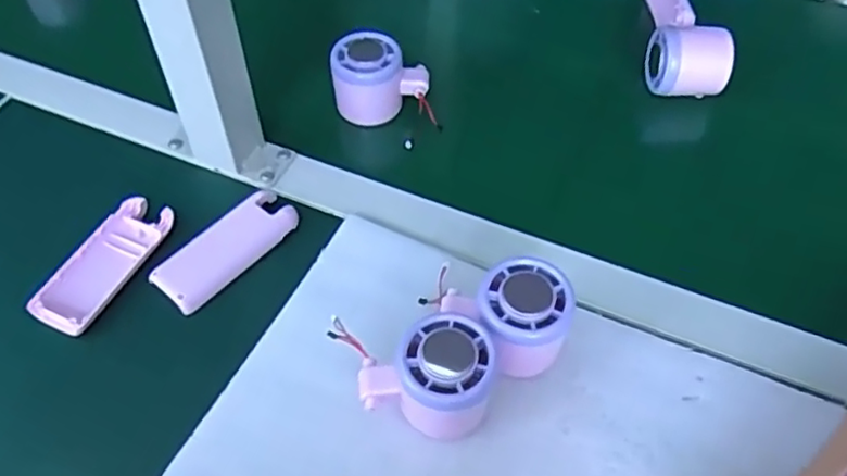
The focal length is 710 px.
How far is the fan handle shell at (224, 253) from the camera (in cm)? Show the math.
Opposite edges: (173, 302), (291, 205)
Real size ~ 10.6 cm
Apparent size = sqrt((291 - 173)**2 + (302 - 205)**2) = 153 px
Distance = focal length * real size / apparent size = 710 * 10.6 / 153 = 49.2 cm
